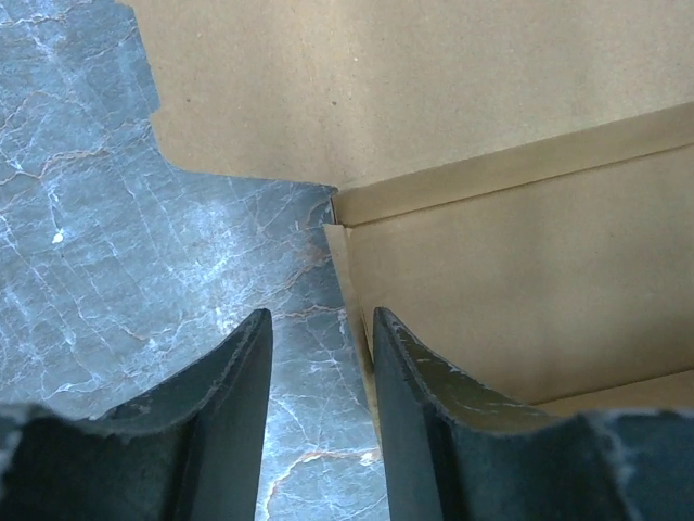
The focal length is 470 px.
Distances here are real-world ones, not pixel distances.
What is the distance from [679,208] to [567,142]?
52 millimetres

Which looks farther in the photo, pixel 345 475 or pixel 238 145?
pixel 345 475

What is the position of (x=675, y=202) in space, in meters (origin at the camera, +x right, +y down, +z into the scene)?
(0.130, -0.023, 0.190)

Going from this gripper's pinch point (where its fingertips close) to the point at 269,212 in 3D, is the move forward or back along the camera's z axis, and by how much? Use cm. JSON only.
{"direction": "forward", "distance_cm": 4.2}

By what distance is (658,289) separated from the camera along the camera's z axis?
19.1 cm

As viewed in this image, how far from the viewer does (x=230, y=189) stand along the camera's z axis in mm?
189

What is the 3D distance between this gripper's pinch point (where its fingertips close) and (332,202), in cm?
5.7

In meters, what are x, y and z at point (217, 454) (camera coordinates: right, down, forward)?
(-0.021, 0.032, 0.075)

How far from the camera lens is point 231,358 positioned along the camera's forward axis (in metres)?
0.101

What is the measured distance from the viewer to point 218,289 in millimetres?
194

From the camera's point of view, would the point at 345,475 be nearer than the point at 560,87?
No

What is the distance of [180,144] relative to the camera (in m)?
0.186

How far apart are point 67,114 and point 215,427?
0.166m

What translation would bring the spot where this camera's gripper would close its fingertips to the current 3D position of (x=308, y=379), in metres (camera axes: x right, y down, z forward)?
(-0.008, 0.032, 0.051)

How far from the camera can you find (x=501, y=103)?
18.3cm

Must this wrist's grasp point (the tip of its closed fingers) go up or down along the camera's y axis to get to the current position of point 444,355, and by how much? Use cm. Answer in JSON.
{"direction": "down", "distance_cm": 1.9}

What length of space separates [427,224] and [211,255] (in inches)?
3.50

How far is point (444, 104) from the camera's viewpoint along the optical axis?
0.183 m

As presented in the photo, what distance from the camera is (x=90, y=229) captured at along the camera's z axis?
189mm

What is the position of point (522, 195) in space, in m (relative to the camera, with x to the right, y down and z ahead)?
(0.069, -0.025, 0.188)

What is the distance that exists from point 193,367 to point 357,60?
0.134 metres

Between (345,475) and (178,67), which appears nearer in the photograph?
(178,67)

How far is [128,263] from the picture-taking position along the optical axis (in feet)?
0.626

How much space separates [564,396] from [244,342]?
143 millimetres

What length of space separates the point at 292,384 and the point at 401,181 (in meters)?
0.096
